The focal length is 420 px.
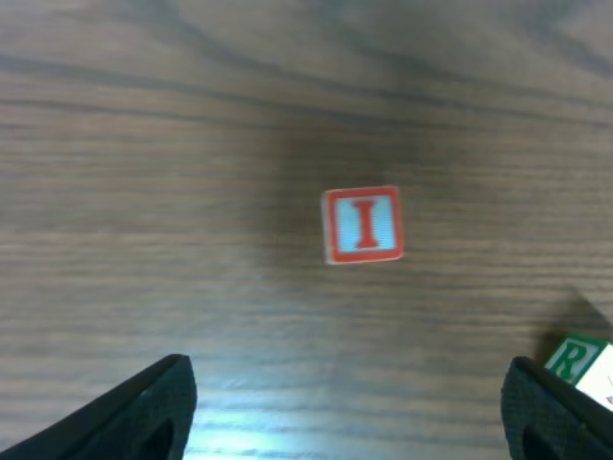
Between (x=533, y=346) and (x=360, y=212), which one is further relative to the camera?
(x=533, y=346)

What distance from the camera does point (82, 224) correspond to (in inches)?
7.86

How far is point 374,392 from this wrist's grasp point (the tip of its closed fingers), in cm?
10.6

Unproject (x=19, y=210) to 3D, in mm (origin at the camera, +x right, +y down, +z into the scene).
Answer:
(-130, -9, 201)

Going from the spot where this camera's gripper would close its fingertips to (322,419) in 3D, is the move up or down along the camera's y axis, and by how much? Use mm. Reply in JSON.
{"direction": "down", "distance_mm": 53}

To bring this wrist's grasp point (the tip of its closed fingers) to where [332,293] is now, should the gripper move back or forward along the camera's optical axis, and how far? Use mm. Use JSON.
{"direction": "forward", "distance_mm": 99}

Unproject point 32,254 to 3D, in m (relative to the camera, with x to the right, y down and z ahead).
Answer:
(-0.123, 0.011, 0.199)

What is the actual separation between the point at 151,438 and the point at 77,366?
0.135m

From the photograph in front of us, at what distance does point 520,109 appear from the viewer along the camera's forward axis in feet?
0.656

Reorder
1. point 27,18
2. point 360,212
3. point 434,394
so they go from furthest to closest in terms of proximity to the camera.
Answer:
1. point 27,18
2. point 434,394
3. point 360,212

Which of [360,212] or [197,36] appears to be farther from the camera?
[197,36]

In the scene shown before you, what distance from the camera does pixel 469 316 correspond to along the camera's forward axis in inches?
7.55

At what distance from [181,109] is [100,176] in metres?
0.049

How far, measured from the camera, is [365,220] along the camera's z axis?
16.3 cm

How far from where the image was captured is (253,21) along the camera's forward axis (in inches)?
8.14

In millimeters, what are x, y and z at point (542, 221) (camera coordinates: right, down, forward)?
(117, -4, 195)

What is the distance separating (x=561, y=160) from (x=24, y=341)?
0.267 m

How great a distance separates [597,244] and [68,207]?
0.835 feet

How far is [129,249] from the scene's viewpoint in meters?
0.198

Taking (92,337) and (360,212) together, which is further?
(92,337)

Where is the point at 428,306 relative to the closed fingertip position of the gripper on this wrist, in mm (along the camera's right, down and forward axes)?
(50, 2, 98)

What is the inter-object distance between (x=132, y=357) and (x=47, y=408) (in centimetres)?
4.1

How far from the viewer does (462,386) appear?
7.44 inches

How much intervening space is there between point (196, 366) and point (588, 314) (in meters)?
0.189

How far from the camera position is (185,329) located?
0.194 m

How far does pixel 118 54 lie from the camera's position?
207 mm

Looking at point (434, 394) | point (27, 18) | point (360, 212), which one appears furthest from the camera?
point (27, 18)
